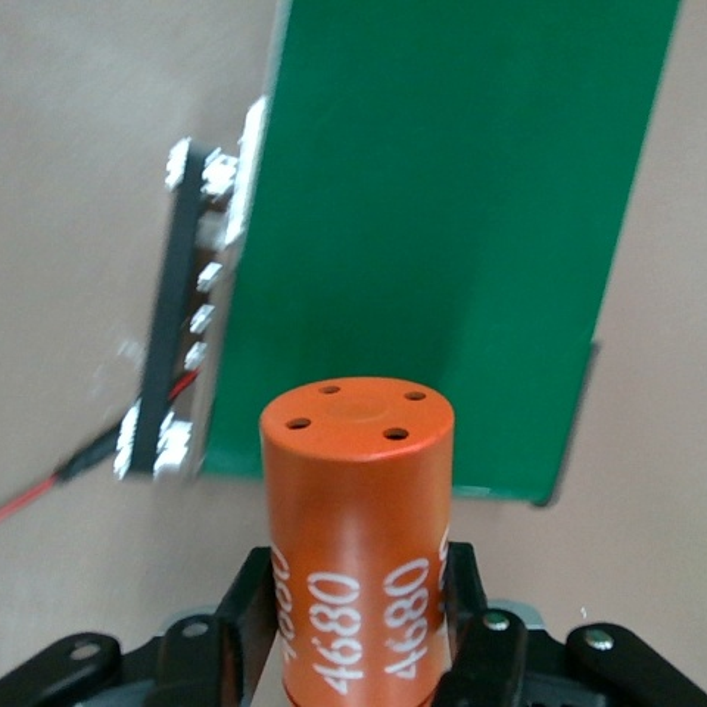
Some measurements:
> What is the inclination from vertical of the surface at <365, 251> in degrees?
89
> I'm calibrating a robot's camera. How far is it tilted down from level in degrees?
73
